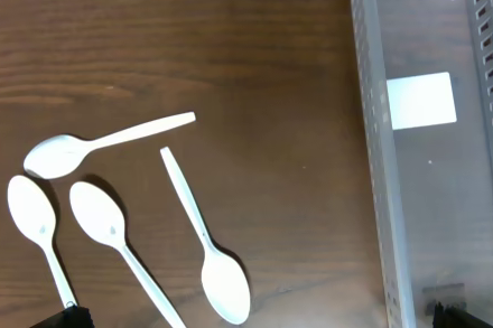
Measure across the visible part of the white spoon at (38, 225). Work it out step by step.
True size: about 12.7 cm
Edge pixels: (14, 176), (76, 300)
Size in pixels = sqrt((76 - 14)^2 + (300 - 176)^2) = 139 px
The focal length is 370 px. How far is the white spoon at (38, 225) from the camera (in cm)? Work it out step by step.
Depth = focal length * true size / size in pixels = 370 * 12.7 / 139 = 33.8 cm
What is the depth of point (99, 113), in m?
0.34
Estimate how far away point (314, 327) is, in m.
0.32
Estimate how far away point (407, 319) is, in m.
0.23
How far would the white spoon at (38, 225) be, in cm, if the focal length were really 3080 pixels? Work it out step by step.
Depth = focal length * true size / size in pixels = 3080 * 12.7 / 139 = 281.4 cm
